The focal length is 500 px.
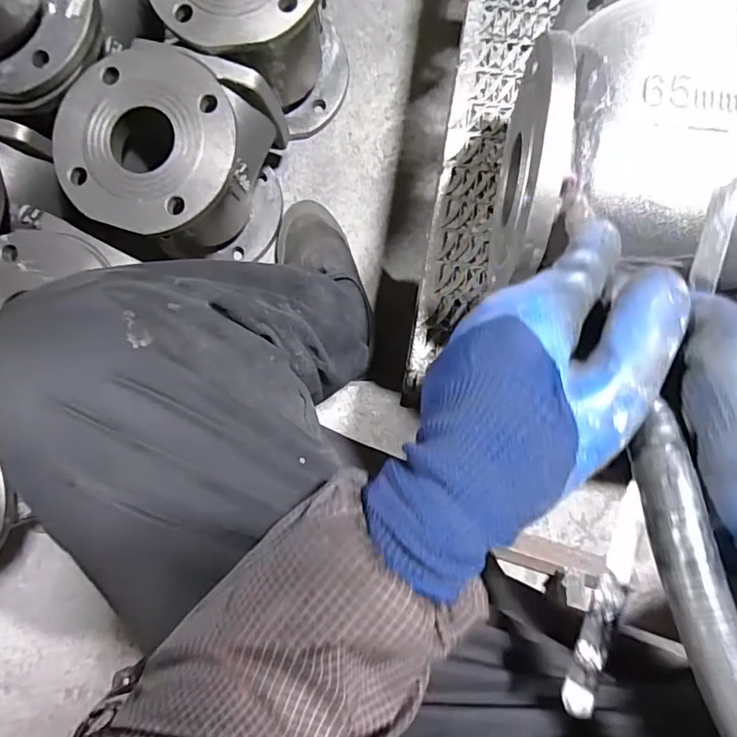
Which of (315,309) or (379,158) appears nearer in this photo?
(315,309)

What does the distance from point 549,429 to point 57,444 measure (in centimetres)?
19.7

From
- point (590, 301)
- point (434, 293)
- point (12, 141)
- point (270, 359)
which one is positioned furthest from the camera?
point (12, 141)

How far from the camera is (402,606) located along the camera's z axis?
173 mm

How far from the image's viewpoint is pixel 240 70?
1.616 ft

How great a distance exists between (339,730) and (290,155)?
0.649 metres

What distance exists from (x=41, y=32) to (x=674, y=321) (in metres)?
0.578

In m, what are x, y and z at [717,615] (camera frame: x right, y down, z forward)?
(0.121, 0.086, 0.175)

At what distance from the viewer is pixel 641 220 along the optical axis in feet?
1.017

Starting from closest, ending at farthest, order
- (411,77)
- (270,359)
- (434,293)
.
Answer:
(270,359), (434,293), (411,77)

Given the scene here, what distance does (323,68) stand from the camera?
0.651 m

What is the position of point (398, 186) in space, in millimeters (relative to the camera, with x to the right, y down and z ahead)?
(40, -239, 660)

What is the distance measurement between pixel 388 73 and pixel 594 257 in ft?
1.819

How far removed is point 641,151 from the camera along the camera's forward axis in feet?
0.985

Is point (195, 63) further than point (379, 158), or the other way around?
point (379, 158)

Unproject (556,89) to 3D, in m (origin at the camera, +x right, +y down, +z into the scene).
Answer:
(0.103, -0.153, 0.275)

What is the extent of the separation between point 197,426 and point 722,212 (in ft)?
0.845

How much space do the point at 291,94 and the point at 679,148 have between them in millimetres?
475

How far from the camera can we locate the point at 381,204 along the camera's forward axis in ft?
2.169

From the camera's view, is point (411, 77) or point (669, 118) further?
point (411, 77)

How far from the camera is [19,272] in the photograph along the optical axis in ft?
1.595

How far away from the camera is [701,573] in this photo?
17.9 cm

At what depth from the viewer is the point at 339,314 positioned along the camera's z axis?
0.487 meters
